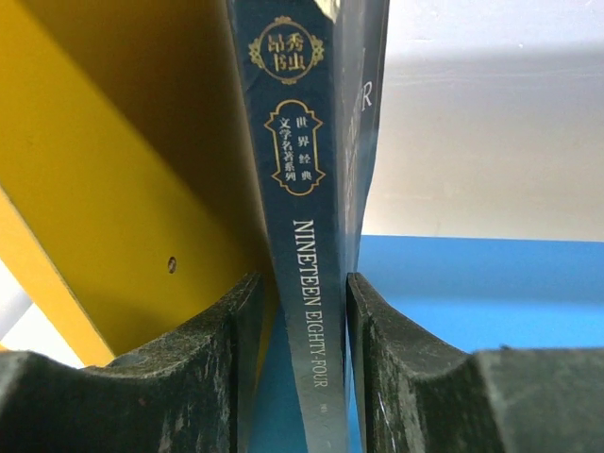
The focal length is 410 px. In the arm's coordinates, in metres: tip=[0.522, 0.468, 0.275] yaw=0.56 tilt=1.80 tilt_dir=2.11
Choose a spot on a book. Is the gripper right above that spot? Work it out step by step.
Book: at (308, 41)
Spot straight below the gripper: (324, 427)
Offset right in the picture ≈ 0.011 m (measured in the arm's xy plane; from this camera angle, the point appears left of the landing spot)
Offset up in the picture ≈ -0.032 m (measured in the arm's xy plane; from this camera angle, the point appears above the landing spot)
Picture right, in the arm's axes = (cos(yaw), sin(yaw)) = (cos(0.56), sin(0.56)) = (0.847, 0.531)
Picture up, in the arm's axes = (-sin(yaw), cos(yaw)) = (-0.531, 0.847)
Move = offset right · picture right + offset up · picture up = 0.011 · (0.847, 0.531) + (-0.032) · (-0.531, 0.847) = (0.026, -0.021) m
New position = tip + move = (0.522, 0.468) + (0.026, -0.021) = (0.548, 0.447) m
Distance to move = √(0.026² + (-0.021)²) = 0.033 m
Lined up (within 0.02 m)? 0.033 ≥ 0.02, so no
